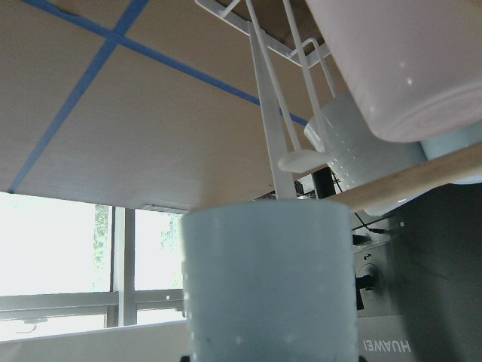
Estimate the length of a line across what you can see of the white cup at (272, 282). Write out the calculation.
True span ≈ 5.3 cm
Endpoints: (184, 287), (353, 279)
Span in pixels = √((353 - 184)² + (287 - 279)²) = 169 px
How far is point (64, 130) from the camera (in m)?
0.40
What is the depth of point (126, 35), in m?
0.28
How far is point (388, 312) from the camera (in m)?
0.61
